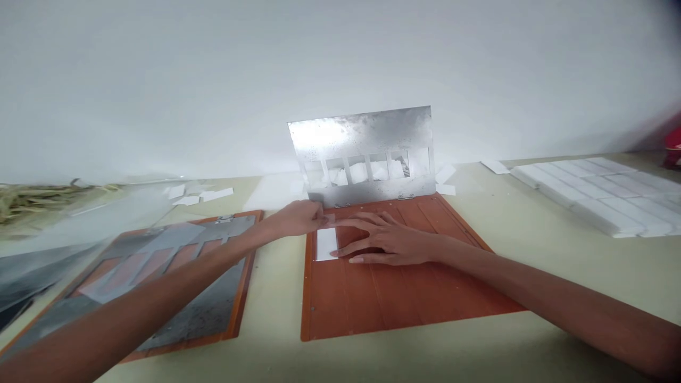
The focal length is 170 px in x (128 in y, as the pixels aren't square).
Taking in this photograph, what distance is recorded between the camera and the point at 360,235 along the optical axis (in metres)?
0.32

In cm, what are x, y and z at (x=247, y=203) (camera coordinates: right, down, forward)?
(-25.4, 4.6, 42.6)

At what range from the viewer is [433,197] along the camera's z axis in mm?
384

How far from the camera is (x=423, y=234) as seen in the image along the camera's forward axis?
261 mm

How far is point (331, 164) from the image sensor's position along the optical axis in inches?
17.58

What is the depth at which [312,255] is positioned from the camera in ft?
0.96

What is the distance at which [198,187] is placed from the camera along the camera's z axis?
0.52 m

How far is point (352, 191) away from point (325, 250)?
0.551 ft

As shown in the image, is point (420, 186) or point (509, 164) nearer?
point (420, 186)

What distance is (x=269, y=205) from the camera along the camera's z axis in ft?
1.35

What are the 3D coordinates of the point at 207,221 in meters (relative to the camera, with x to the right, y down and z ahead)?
(-0.317, 0.097, 0.380)

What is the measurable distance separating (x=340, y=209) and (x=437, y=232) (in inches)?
7.84

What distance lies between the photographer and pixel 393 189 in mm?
379

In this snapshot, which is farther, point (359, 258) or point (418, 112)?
point (418, 112)

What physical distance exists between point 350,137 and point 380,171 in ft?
0.40

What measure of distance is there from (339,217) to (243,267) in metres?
0.20

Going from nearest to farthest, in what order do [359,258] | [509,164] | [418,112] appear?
[359,258] → [418,112] → [509,164]

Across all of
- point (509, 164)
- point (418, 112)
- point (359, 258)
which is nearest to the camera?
point (359, 258)

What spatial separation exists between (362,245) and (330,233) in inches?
3.19

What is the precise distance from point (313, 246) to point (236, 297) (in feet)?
0.46

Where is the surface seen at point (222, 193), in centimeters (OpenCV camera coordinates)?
(-36.7, 1.3, 49.2)

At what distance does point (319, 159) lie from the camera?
1.145 ft
